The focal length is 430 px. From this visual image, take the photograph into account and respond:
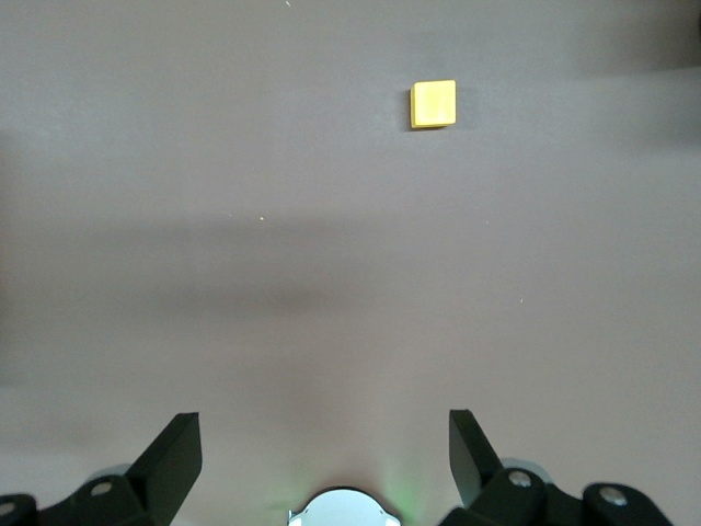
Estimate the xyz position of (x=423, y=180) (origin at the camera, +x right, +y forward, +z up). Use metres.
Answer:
(0.095, 0.573, 0.114)

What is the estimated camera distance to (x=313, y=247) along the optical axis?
0.601 m

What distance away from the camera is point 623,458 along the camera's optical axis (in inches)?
26.42

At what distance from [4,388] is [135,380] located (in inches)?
8.61

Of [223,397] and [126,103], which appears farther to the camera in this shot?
[223,397]

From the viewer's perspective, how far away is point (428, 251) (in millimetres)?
597

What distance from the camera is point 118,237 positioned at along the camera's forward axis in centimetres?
60.7

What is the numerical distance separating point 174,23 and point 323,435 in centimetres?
62.5

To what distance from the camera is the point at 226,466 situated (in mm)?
701

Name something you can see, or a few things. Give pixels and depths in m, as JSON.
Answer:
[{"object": "block", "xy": [432, 104], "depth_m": 0.512}]

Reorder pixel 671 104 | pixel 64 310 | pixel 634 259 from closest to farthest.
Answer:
pixel 671 104 < pixel 634 259 < pixel 64 310

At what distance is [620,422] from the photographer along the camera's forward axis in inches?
25.78

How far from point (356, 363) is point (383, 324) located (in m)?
0.075

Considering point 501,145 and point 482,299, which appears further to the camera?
point 482,299

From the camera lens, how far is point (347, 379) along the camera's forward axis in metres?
0.652

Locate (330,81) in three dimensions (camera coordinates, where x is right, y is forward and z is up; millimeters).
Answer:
(-30, 545, 236)

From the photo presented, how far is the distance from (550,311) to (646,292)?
13.7 cm

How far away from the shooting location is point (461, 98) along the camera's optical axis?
1.790ft
